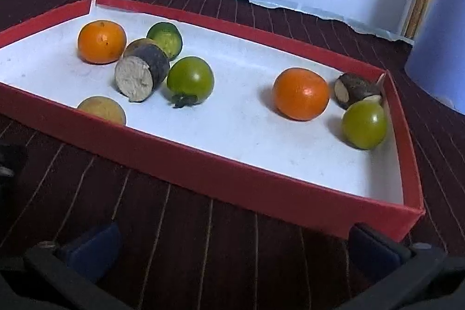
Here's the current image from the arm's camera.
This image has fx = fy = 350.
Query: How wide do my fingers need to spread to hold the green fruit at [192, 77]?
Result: 0.03m
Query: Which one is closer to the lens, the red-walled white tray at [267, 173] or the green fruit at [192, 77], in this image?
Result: the red-walled white tray
